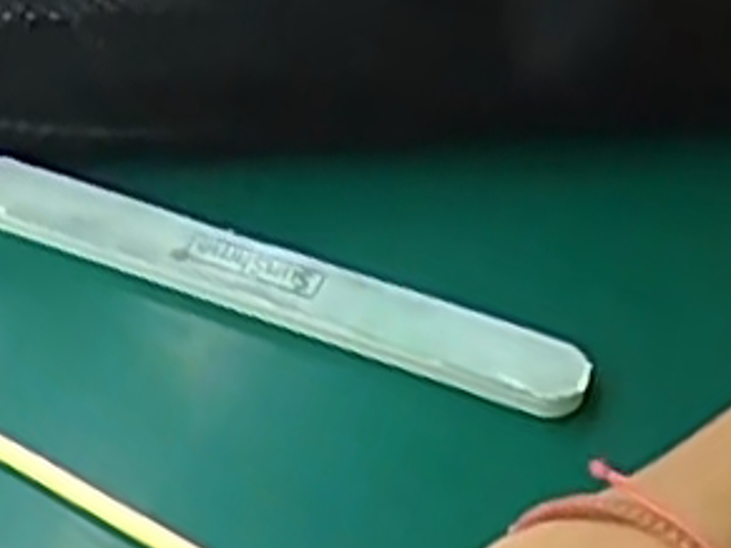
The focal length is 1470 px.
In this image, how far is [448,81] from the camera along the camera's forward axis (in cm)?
41.6

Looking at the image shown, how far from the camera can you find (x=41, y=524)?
33.0cm

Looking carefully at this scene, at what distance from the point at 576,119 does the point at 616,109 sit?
0.45 inches

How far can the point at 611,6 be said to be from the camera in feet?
1.311

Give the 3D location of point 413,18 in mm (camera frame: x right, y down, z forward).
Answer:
(13, -72, 414)

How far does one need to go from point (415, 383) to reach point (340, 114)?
0.090 metres

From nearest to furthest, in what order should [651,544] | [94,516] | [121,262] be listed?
[651,544] → [94,516] → [121,262]

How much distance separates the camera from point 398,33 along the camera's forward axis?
1.359 ft

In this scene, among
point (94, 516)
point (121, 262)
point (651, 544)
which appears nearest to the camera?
point (651, 544)

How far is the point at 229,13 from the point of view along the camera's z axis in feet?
1.311

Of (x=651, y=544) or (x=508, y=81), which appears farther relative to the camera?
(x=508, y=81)

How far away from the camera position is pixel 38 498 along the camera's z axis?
33.2cm

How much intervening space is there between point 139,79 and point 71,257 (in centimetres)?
5.1

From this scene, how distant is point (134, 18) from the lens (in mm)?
389

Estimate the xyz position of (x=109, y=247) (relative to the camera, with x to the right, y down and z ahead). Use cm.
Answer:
(-6.7, -0.7, 38.3)

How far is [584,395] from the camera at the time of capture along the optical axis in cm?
34.9

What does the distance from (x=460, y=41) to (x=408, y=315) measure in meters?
0.092

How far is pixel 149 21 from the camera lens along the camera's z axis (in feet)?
1.278

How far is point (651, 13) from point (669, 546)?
19.4 centimetres

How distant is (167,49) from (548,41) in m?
0.105

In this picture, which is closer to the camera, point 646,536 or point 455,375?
point 646,536

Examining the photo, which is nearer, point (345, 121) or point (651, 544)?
point (651, 544)

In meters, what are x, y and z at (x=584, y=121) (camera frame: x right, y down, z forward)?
(0.061, -0.043, 0.417)
